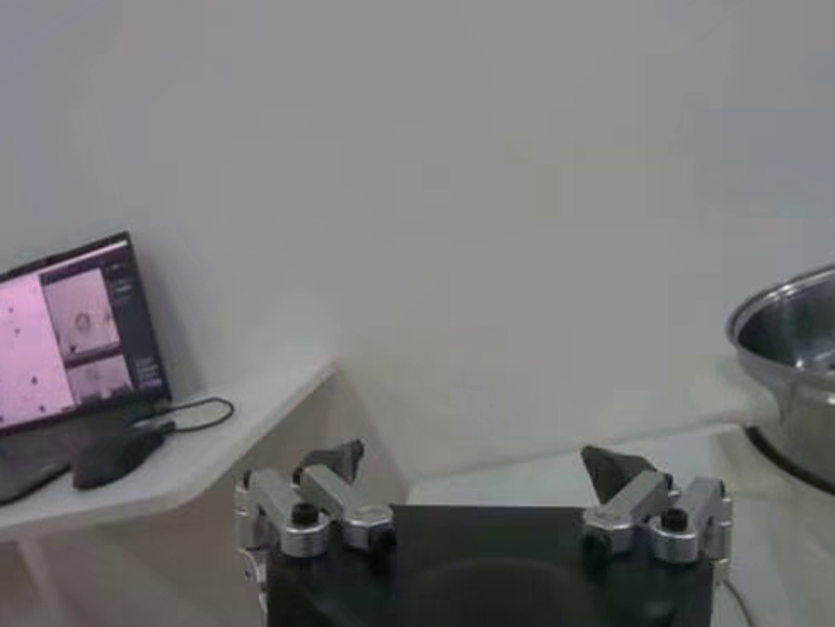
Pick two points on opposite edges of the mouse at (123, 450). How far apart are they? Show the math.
Actual span ≈ 11.7 cm
Edges: (73, 476), (172, 426)
Apparent span = sqrt((172 - 73)^2 + (476 - 426)^2) = 111 px
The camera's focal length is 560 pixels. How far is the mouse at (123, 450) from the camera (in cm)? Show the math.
Depth = focal length * actual span / apparent span = 560 * 11.7 / 111 = 59.0 cm
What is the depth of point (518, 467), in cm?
76.6
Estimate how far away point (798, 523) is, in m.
0.36
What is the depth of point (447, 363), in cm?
77.7
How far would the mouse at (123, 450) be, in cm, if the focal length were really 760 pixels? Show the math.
Depth = focal length * actual span / apparent span = 760 * 11.7 / 111 = 80.1 cm
